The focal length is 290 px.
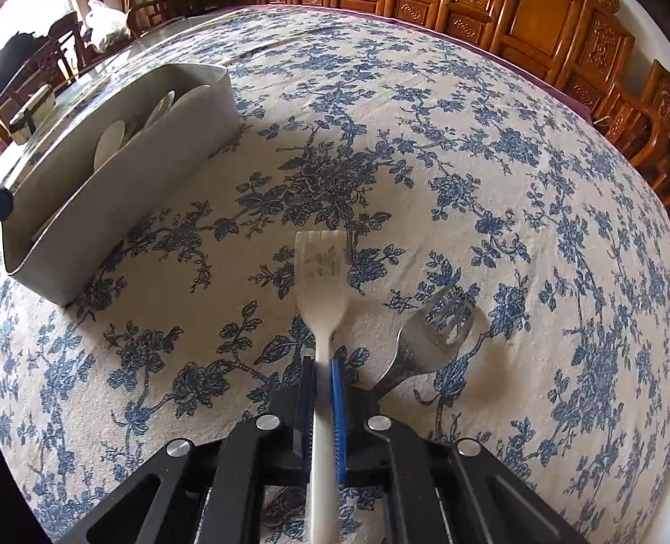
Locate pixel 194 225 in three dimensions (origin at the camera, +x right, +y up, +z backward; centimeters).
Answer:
(-8.6, 3.0, -16.2)

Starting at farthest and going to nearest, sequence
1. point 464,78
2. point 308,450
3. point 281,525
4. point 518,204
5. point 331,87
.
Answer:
point 464,78, point 331,87, point 518,204, point 281,525, point 308,450

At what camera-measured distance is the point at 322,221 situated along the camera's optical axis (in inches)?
6.44

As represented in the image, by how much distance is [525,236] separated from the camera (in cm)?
16.7

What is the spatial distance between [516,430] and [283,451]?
0.409 ft

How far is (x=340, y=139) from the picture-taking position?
0.20 meters

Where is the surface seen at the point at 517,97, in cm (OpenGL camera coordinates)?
(24.9, 24.4, -27.9)

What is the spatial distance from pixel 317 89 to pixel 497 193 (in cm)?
18.7

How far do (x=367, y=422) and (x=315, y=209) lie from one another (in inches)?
4.90

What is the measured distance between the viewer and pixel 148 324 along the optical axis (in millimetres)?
132

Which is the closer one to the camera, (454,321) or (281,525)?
(281,525)

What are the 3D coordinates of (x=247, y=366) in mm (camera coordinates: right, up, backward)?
(-41, -44, -126)

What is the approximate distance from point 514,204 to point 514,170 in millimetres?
44

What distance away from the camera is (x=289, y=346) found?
0.430 feet

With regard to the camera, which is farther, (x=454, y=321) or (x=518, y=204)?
(x=518, y=204)

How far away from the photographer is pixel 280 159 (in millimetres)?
187

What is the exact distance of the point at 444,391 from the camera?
0.403 ft

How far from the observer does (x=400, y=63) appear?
0.925ft

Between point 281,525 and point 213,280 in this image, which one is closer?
point 281,525

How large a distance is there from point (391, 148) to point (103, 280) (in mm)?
220

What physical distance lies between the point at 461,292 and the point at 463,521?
4.74 inches

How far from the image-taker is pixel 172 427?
0.358 ft

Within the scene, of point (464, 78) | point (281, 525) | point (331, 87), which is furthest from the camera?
point (464, 78)
